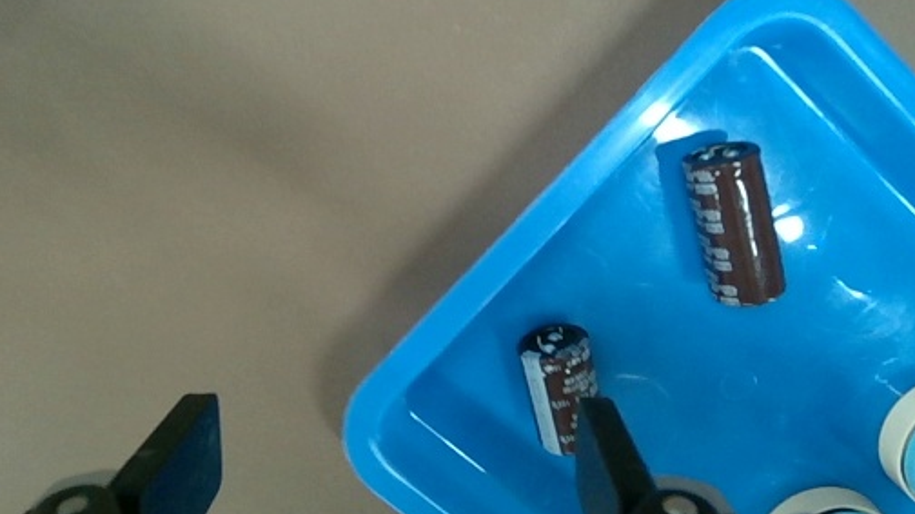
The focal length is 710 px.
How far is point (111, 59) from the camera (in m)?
0.278
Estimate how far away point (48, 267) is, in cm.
29.5
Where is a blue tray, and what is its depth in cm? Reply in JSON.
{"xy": [759, 404], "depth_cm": 31.9}
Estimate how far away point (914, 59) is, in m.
0.289
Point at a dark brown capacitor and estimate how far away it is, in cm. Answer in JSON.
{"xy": [723, 173], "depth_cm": 26.7}
